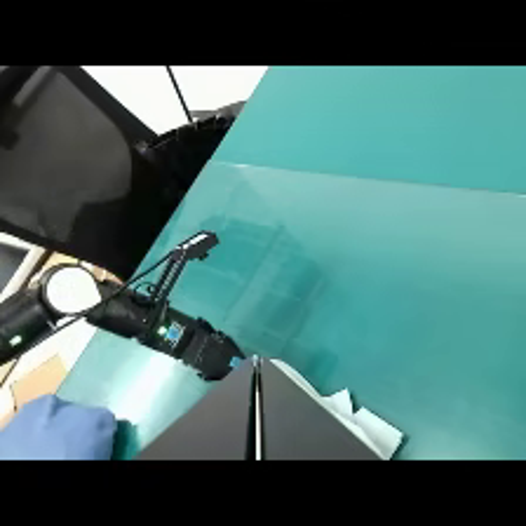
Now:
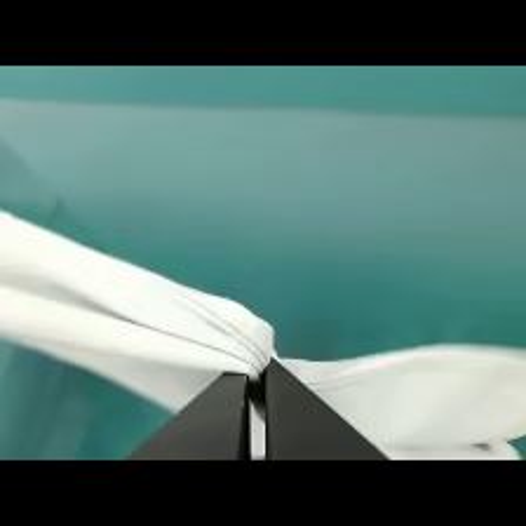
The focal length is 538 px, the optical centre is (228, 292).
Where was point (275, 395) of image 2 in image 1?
on the gripper
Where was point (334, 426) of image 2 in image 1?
on the gripper
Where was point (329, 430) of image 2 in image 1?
on the gripper
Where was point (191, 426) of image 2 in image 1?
on the gripper
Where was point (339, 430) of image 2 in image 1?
on the gripper
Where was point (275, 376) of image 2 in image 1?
on the gripper
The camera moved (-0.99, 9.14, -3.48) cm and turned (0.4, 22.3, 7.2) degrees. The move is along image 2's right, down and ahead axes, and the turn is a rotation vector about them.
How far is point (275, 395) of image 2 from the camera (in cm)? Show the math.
In image 1: it moves with the camera, so can't triangulate
Estimated depth ≈ 13.5 cm
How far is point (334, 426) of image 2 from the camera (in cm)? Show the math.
In image 1: it moves with the camera, so can't triangulate
Estimated depth ≈ 11.6 cm
